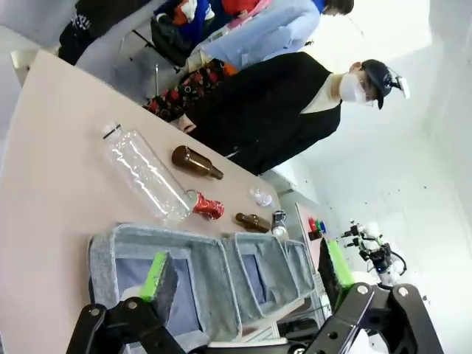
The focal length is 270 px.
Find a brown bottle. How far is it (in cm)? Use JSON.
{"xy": [187, 158], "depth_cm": 65.1}
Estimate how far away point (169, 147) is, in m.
0.669
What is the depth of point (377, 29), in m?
2.202
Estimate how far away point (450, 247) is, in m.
2.426
